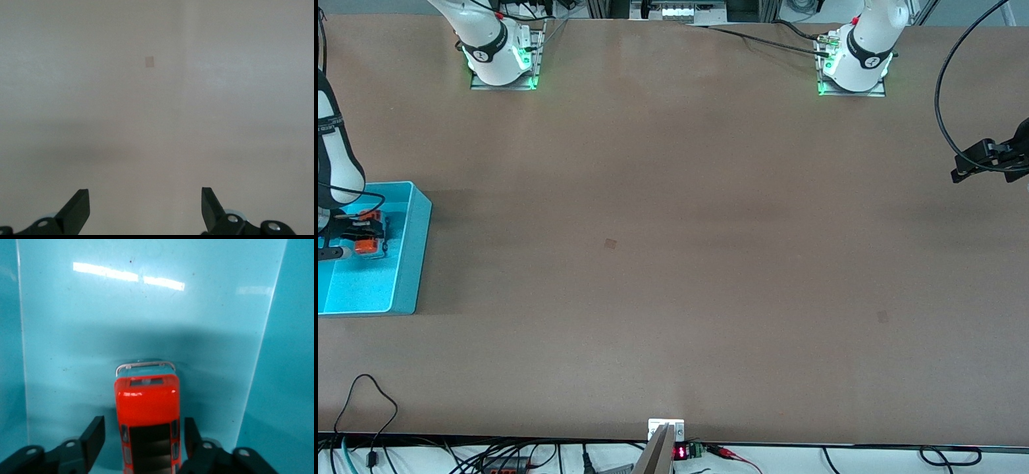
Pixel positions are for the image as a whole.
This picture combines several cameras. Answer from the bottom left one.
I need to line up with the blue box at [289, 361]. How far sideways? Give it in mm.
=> About 111 mm to the right, I think.
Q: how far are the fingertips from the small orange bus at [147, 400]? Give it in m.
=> Something like 0.046 m.
